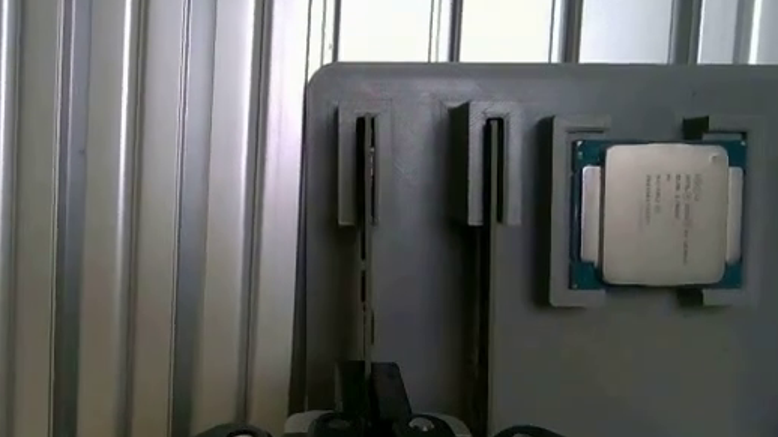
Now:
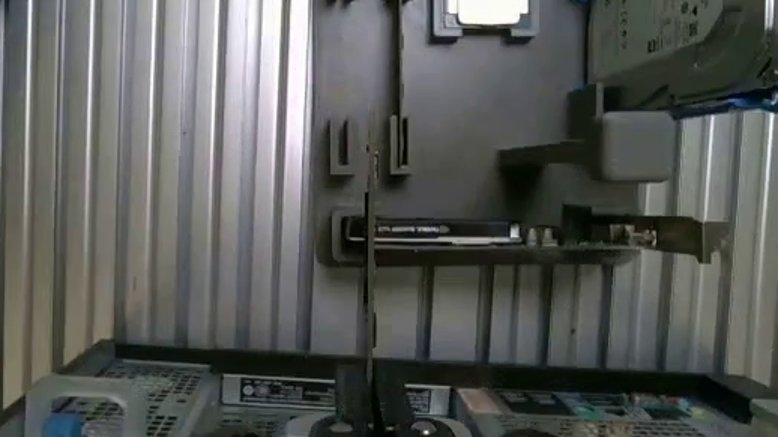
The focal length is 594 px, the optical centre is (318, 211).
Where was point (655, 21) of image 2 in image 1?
out of view
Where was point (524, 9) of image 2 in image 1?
[733, 254]
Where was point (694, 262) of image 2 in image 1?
out of view
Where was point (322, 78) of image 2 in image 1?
[319, 367]
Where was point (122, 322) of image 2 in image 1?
out of view
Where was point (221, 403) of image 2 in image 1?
out of view
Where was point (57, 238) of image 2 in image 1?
out of view
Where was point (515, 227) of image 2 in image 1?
out of view
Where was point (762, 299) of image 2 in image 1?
out of view
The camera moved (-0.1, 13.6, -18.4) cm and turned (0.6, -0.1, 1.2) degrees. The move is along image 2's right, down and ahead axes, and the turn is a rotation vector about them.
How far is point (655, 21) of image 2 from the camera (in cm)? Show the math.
Match in image 1: out of view, so can't triangulate
Depth: about 29.8 cm
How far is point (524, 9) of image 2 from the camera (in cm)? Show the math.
Match in image 1: (733, 254)
Lens distortion: small
With the camera's turn undone = (733, 254) rotated by (-0.6, 0.1, -1.2) degrees = (736, 252)
Shift in y = 252 - 9 = 243 px
Pixels from centre = 252 - 211 = 41 px
Depth = (focal length * move down - pixels from centre * move ahead) / shift = (594 * 13.6 - 41 * (-18.4)) / 243 = (8078.4 - (-754.4)) / 243 = 8832.8 / 243 = 36.3 cm
